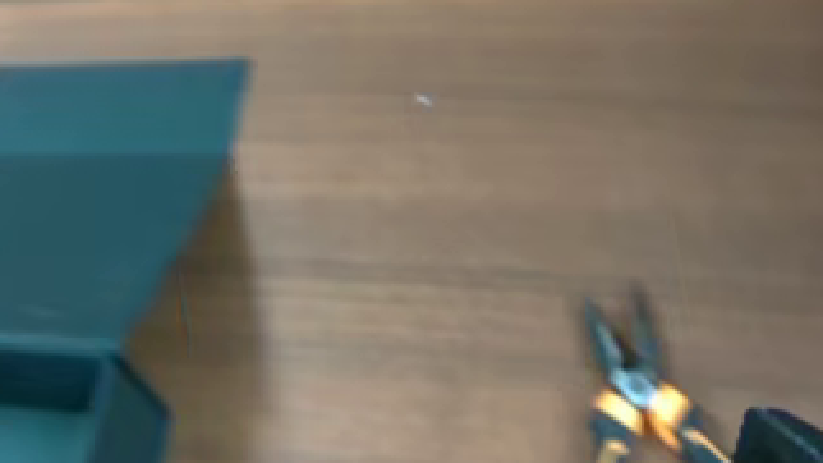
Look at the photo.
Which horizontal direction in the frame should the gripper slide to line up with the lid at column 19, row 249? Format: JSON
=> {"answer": "left"}
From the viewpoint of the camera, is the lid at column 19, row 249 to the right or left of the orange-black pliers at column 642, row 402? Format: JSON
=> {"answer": "left"}
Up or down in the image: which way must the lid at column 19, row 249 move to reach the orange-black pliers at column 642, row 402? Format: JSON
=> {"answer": "down"}
